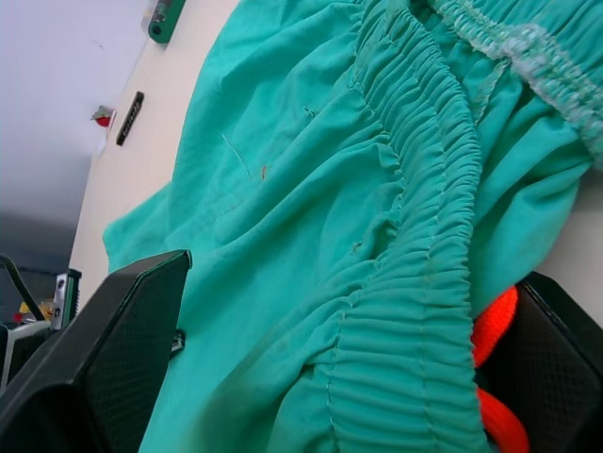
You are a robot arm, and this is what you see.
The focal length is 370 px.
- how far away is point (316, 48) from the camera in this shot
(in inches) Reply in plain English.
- Looking through the camera, point (316, 48) is about 6 in away.
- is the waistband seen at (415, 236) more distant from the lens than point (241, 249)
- no
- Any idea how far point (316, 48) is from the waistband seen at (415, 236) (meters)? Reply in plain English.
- Between point (316, 48) and the waistband seen at (415, 236), the distance is 0.11 m.
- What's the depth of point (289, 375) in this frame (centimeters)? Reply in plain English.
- The camera is separated from point (289, 375) by 8 cm.
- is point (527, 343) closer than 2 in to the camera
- no
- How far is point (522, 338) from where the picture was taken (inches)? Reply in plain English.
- The camera is separated from point (522, 338) by 3 in.
